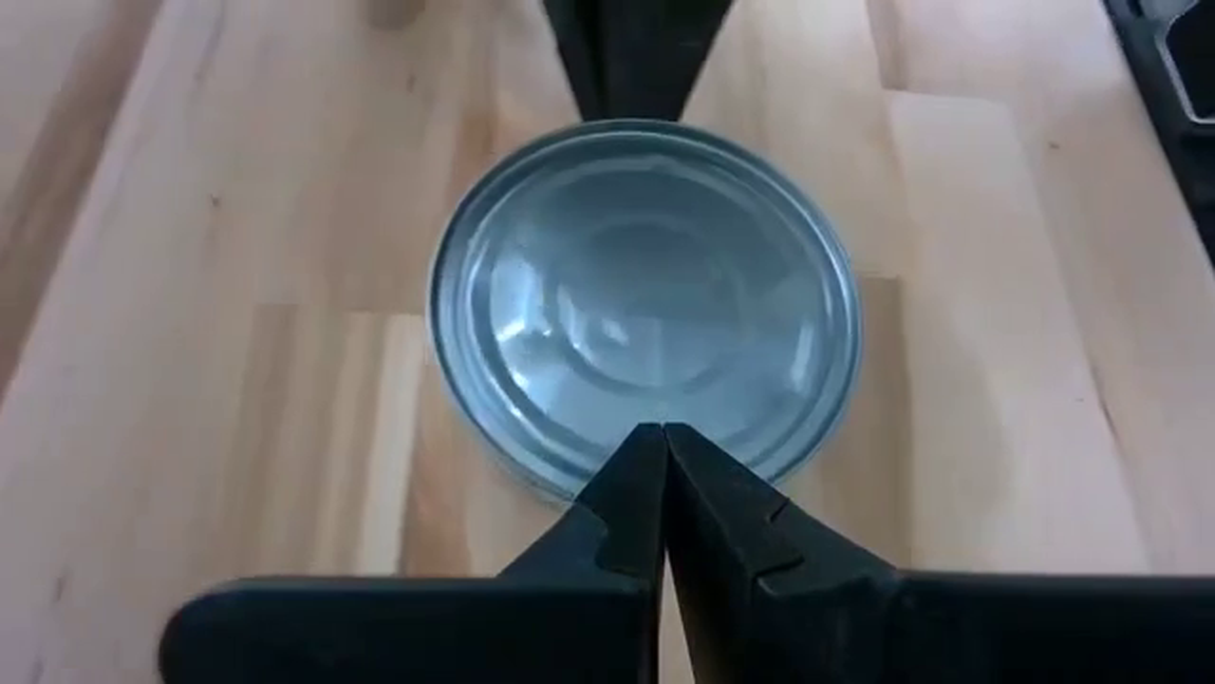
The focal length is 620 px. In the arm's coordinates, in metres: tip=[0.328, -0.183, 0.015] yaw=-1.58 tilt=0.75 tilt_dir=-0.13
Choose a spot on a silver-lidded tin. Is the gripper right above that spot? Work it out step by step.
Silver-lidded tin: at (642, 285)
Where the gripper would land: (645, 481)
Error right in the image ≈ -0.004 m
Error up in the image ≈ 0.033 m
Image right, in the arm's axes = (cos(yaw), sin(yaw)) = (cos(-1.58), sin(-1.58)) = (-0.009, -1.000)
Image up, in the arm's axes = (-sin(yaw), cos(yaw)) = (1.000, -0.009)
Move = error right × image right + error up × image up = -0.004 × (-0.009, -1.000) + 0.033 × (1.000, -0.009) = (0.033, 0.004) m
New position = tip + move = (0.328, -0.183) + (0.033, 0.004) = (0.361, -0.179) m
Length of the move = √(0.033² + 0.004²) = 0.033 m
Lined up (within 0.02 m)? 0.033 ≥ 0.02, so no
